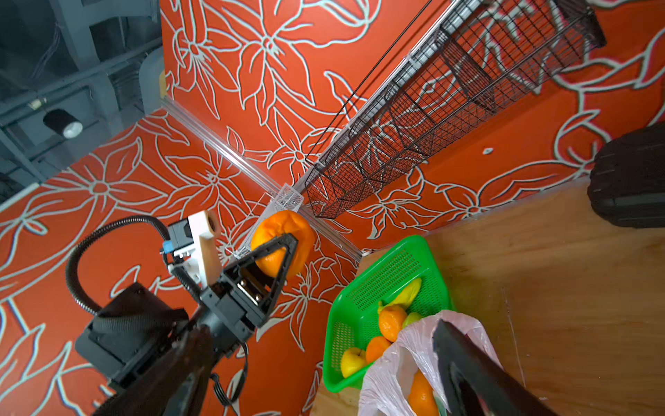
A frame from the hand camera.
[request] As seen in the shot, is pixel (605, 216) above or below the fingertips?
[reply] above
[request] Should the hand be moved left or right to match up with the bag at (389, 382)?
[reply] right
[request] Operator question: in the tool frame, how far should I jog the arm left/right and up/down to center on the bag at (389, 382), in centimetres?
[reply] right 8.0 centimetres; down 22.1 centimetres
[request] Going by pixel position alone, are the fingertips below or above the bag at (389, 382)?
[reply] above
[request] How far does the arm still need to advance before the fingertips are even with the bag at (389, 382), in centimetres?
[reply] ~9.6 centimetres
